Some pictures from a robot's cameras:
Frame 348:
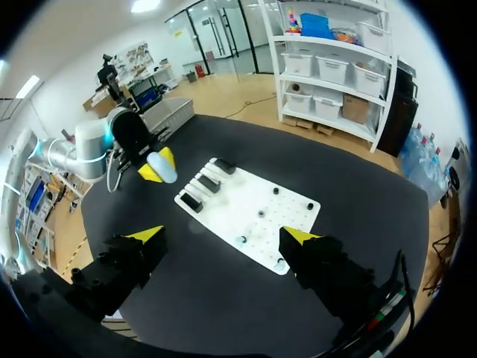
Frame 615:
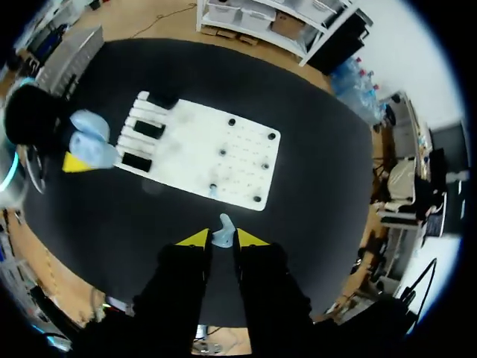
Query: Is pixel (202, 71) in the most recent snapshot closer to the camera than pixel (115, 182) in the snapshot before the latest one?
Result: Yep.
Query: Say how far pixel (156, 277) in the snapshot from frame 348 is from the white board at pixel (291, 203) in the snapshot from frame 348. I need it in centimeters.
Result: 32.5
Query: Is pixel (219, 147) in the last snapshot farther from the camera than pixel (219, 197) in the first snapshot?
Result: Nope.
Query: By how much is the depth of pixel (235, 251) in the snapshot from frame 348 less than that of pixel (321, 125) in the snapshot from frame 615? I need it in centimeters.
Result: 5.6
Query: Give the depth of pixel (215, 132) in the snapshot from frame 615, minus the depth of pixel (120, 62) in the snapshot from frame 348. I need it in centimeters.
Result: -223.9
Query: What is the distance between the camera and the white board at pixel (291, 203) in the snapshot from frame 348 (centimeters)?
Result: 29.7
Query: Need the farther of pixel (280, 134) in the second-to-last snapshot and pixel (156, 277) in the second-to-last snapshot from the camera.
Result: pixel (280, 134) in the second-to-last snapshot
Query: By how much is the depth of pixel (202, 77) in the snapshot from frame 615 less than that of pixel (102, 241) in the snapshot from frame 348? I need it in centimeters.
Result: 5.5
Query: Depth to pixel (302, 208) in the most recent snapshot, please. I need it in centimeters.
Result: 29.8
